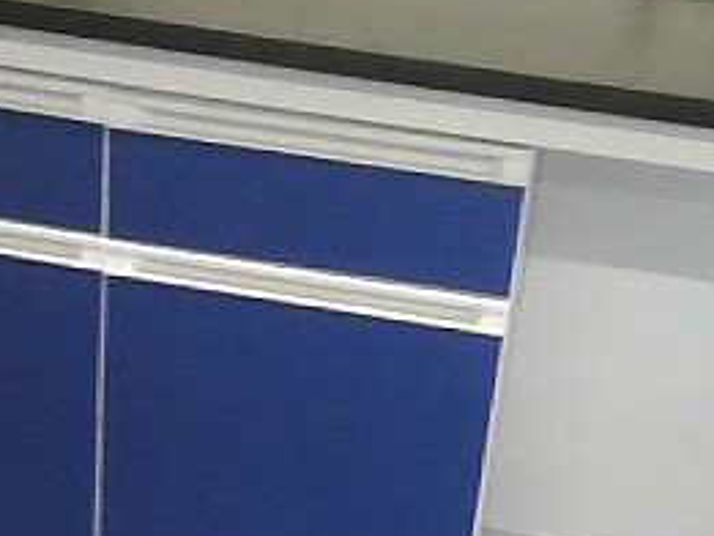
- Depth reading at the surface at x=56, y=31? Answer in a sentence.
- The estimated depth of the surface at x=56, y=31 from the camera is 3.9 feet.
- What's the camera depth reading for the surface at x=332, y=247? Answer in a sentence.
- The estimated depth of the surface at x=332, y=247 from the camera is 4.1 feet.
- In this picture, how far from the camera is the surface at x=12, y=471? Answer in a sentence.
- Seen from the camera, the surface at x=12, y=471 lies at a depth of 4.6 feet.
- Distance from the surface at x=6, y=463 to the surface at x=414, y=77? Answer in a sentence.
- distance from the surface at x=414, y=77 to the surface at x=6, y=463 is roughly 2.0 feet
